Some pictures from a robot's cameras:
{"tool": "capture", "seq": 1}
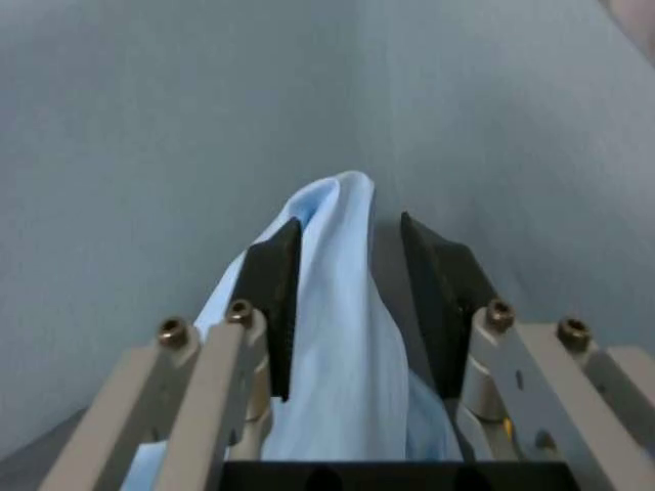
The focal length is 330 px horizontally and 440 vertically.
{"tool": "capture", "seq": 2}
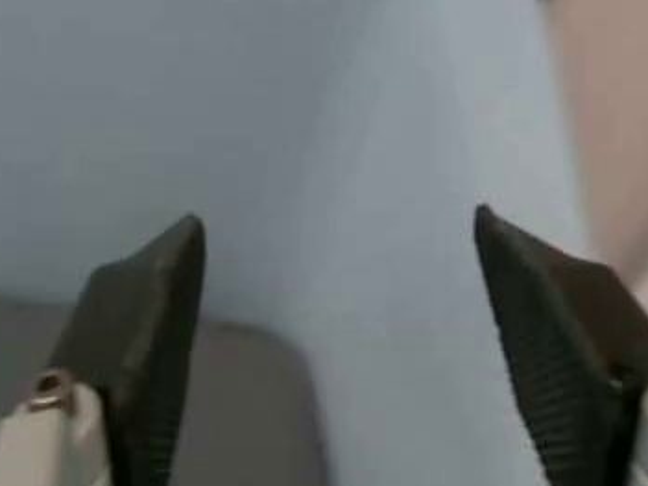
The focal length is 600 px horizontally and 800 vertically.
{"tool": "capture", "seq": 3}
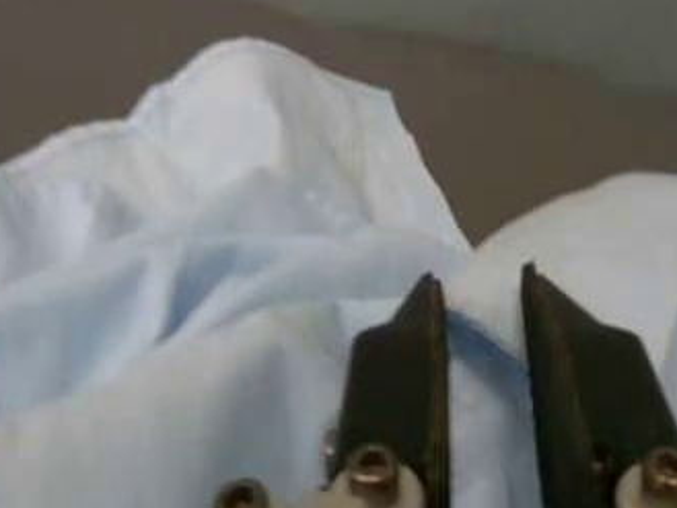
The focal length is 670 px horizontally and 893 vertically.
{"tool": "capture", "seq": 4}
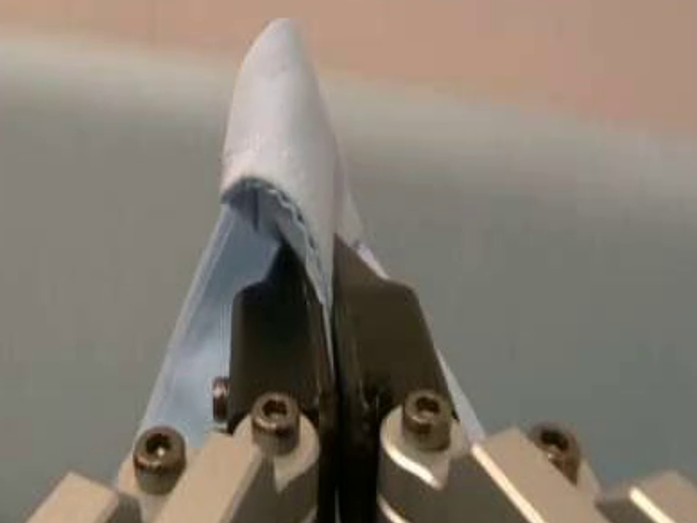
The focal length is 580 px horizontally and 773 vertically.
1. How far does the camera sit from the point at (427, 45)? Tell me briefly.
Approximately 21.0 in.
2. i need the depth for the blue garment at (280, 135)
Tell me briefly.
5.1 in or so.
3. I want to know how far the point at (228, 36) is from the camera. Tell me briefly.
Depth: 20.9 in.
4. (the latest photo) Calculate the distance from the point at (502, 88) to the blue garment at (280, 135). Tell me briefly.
Straight line: 17.5 in.
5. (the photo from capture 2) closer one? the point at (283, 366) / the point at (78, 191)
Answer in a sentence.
I'd say the point at (78, 191).
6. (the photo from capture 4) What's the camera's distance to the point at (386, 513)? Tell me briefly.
Maybe 3.7 in.
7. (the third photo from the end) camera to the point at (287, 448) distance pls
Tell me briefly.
Approximately 20.9 in.
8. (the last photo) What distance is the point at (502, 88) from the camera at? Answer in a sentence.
The camera is 21.2 in from the point at (502, 88).
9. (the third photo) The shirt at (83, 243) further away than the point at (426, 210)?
no
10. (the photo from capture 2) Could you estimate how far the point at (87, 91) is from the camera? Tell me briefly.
Estimated at 17.7 in.
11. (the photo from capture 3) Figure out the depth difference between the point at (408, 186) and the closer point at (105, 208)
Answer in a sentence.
It's 2.0 in deeper.
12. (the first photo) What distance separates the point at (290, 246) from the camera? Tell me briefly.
Estimated at 4.7 in.
